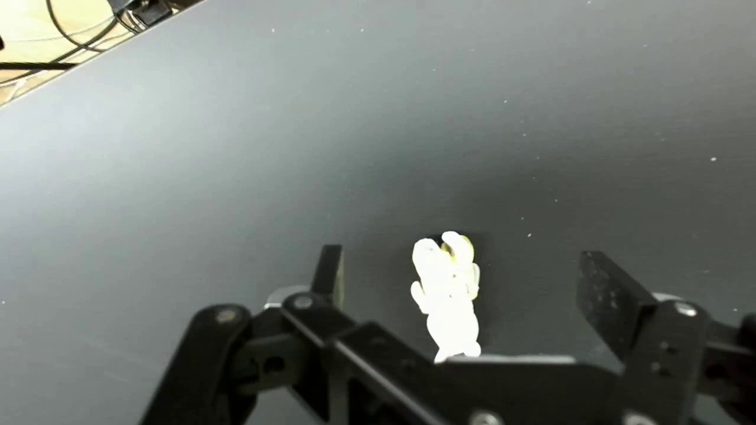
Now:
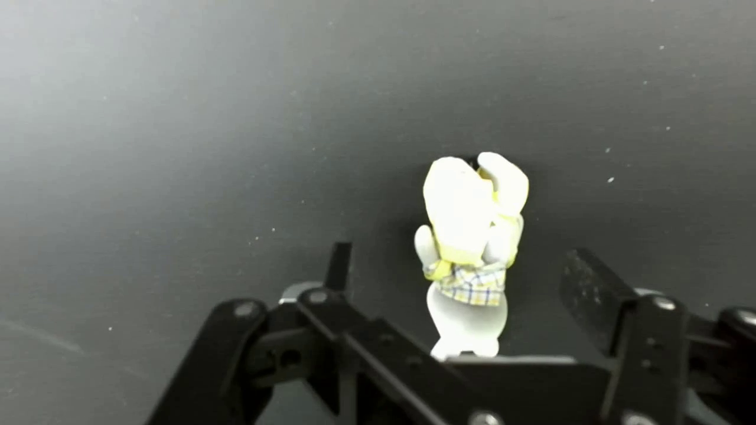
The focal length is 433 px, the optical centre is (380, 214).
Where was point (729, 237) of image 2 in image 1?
[620, 260]
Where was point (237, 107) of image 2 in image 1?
[296, 225]
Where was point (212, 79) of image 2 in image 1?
[281, 213]
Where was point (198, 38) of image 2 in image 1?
[270, 192]
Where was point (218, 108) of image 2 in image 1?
[286, 227]
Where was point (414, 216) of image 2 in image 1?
[411, 274]
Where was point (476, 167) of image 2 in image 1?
[440, 243]
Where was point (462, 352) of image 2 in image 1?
[454, 355]
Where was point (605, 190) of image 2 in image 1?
[529, 242]
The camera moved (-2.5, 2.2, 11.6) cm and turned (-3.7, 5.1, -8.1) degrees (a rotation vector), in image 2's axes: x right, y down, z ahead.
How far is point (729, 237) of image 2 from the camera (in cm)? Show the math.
In image 1: (620, 260)
Lens distortion: small
Without the rotation = (620, 260) rotated by (3.7, -5.1, 8.1) degrees = (564, 260)
Shift in x = 564 − 729 = -165 px
Pixels from centre = 564 − 380 = 184 px
Depth = (focal length × move right − pixels from centre × move ahead) / shift = (433 × (-2.5) − 184 × 11.6) / (-165) = (-1082.5 − 2134.4) / (-165) = -3216.9 / (-165) = 19.5 cm
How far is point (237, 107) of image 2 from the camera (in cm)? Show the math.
In image 1: (296, 225)
Lens distortion: small
Without the rotation = (296, 225) rotated by (3.7, -5.1, 8.1) degrees = (256, 182)
Shift in y = 182 − 107 = 75 px
Pixels from centre = 182 − 214 = -32 px
Depth = (focal length × move down − pixels from centre × move ahead) / shift = (433 × 2.2 − (-32) × 11.6) / 75 = (952.6 − (-371.2)) / 75 = 1323.8 / 75 = 17.7 cm
